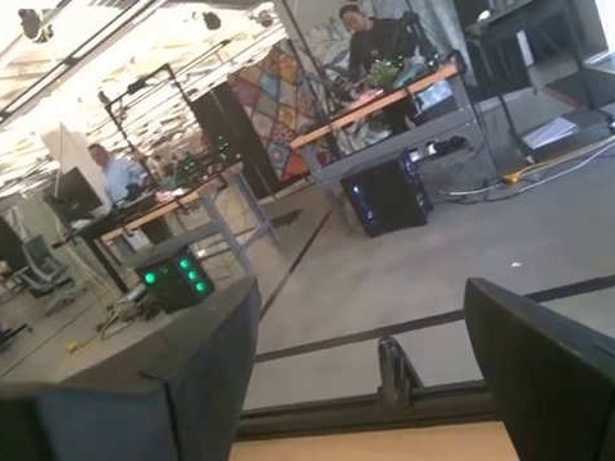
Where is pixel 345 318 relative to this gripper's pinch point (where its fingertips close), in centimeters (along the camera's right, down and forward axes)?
(19.6, 46.5, 216.0)

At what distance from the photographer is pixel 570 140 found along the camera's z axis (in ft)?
8.846

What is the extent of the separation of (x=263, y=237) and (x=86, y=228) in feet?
5.225

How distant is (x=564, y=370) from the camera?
0.068 m

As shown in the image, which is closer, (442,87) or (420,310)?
(420,310)

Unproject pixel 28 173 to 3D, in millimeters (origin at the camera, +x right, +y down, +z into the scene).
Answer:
(-2684, -552, 4092)

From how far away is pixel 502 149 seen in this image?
3.092 m

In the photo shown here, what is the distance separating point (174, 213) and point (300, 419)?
351.6 cm

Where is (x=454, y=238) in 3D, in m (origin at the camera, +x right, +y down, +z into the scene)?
(0.888, 0.049, 2.437)

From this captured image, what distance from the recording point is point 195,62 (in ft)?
13.260

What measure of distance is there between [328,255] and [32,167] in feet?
10.057

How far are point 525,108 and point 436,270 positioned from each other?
2.096 meters

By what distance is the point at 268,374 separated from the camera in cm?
218.6

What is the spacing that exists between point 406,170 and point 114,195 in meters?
2.648

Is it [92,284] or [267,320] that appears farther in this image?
[92,284]

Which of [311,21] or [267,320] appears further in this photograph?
[311,21]

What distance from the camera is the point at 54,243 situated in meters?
4.021

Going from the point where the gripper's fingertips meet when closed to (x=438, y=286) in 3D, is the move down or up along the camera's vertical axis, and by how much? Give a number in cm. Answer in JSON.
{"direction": "down", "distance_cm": 26.8}

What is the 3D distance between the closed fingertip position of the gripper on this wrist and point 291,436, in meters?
0.304

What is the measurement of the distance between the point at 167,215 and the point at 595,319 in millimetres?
3213

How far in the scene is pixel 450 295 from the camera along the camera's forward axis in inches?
77.57

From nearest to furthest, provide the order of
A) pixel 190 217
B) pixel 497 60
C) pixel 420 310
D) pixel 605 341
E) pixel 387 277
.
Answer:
pixel 605 341 < pixel 420 310 < pixel 387 277 < pixel 497 60 < pixel 190 217

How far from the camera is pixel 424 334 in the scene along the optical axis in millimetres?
1821

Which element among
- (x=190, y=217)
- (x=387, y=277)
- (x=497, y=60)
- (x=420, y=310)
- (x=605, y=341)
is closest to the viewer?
(x=605, y=341)

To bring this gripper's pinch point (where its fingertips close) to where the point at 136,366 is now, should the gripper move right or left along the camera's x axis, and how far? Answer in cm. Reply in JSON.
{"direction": "left", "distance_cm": 4.1}

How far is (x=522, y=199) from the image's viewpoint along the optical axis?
242.5cm

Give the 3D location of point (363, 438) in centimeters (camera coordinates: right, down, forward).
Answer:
(4.3, 16.1, 31.5)
